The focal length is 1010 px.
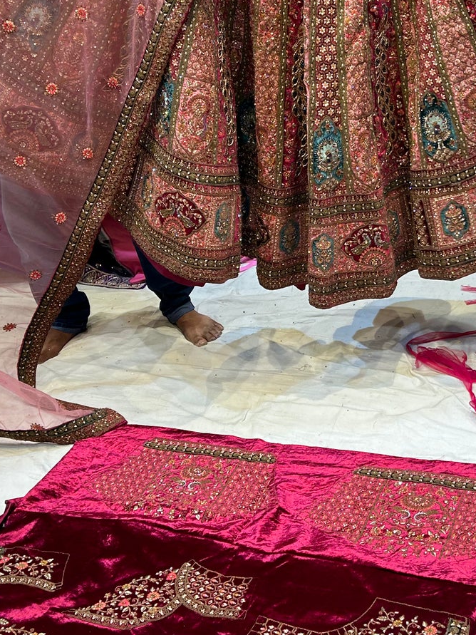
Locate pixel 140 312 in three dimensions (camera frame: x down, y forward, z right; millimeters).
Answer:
(-16, 2943, -278)

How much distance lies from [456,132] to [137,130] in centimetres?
70

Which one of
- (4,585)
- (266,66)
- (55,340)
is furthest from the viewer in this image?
(55,340)

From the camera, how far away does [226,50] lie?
87.0 inches

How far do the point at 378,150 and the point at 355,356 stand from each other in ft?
1.93

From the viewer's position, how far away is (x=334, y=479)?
2057 millimetres

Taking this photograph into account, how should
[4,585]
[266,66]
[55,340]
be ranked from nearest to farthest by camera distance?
[4,585] → [266,66] → [55,340]

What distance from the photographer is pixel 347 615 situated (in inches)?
66.7

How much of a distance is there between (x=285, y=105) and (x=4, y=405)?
91cm

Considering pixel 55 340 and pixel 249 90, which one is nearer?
pixel 249 90

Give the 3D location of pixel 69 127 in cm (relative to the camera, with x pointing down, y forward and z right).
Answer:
(-40, 217, -36)

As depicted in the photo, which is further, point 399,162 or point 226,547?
point 399,162

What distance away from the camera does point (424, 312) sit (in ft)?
8.97

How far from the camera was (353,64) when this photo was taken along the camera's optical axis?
84.0 inches

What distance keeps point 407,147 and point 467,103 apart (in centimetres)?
17

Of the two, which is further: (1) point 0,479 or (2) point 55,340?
(2) point 55,340

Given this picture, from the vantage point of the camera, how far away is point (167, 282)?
2758mm

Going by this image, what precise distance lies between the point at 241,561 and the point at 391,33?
45.8 inches

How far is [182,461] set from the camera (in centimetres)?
217

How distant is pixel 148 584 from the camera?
183 centimetres

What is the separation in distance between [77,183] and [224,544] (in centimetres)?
83

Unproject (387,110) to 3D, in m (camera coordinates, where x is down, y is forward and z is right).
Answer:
(-0.46, 2.23, 0.34)

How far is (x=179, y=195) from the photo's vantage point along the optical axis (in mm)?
2225
